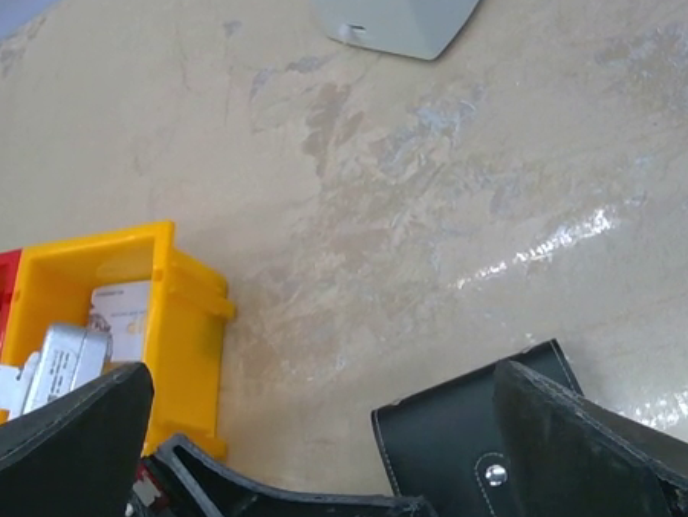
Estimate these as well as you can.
**What distance is there between point (271, 372) and point (578, 450)? Give it in centimetres.**
around 28.7 centimetres

**distance camera point (578, 450)
Give it in centimetres.**
around 10.0 centimetres

**distance from camera to point (271, 372)? Give it in centimetres.**
around 37.1 centimetres

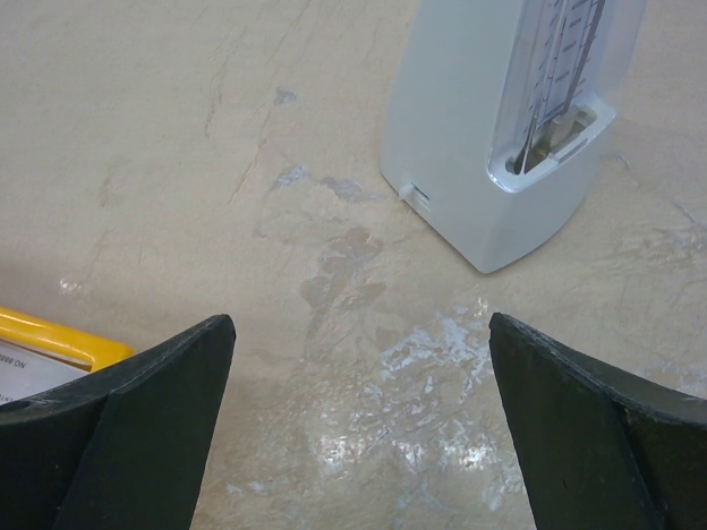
**What distance is there between point (224, 453) and point (139, 268)? Give it in centimetres.**
around 12.2 centimetres

**distance camera point (511, 253)
Give it in centimetres.**
around 24.4 centimetres

**distance from camera to point (139, 268)? Give it in centimetres.**
around 27.0 centimetres

